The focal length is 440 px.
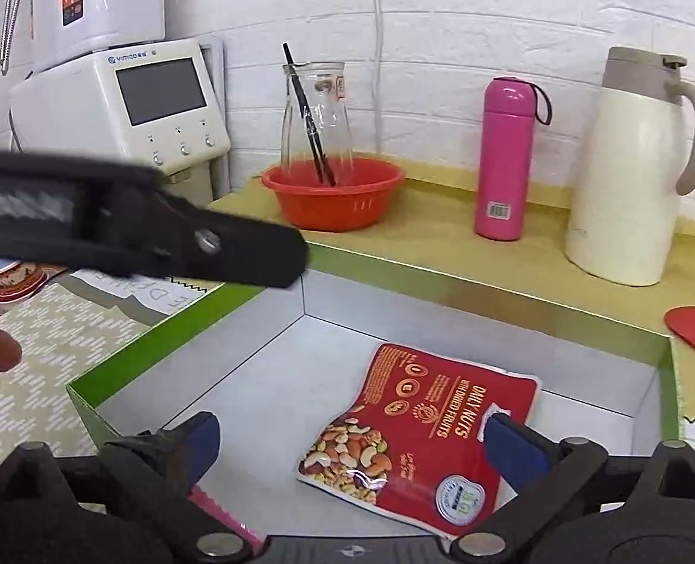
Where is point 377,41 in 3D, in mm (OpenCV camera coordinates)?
(42, -346, 573)

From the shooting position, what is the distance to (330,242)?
1.692ft

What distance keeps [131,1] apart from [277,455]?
0.714m

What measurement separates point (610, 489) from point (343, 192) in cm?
45.6

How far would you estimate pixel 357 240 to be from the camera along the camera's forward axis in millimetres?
510

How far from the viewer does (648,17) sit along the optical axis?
1.256 ft

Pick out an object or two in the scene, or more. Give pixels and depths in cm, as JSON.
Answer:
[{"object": "green box", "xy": [674, 397], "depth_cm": 17.9}]

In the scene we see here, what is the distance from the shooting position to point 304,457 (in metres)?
0.234

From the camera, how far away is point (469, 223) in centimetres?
57.3

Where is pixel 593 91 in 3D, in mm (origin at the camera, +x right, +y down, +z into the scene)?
(308, -246, 465)

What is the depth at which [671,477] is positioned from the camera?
0.224 ft

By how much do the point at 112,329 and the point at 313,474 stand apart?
0.820 ft

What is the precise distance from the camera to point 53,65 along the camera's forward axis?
1.992ft

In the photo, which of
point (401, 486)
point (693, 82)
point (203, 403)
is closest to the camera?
point (401, 486)

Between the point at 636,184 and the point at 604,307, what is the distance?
0.136 metres

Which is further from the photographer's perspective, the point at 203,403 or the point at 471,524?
the point at 203,403

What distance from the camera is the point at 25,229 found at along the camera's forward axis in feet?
0.211
